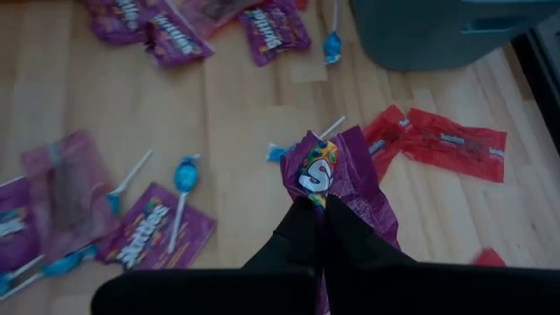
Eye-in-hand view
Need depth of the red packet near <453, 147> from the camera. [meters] Roughly 0.301 m
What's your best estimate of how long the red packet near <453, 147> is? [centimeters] Roughly 11.0 cm
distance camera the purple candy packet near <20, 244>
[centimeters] Roughly 23.2 cm
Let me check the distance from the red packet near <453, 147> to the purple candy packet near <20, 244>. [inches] Roughly 16.2 in
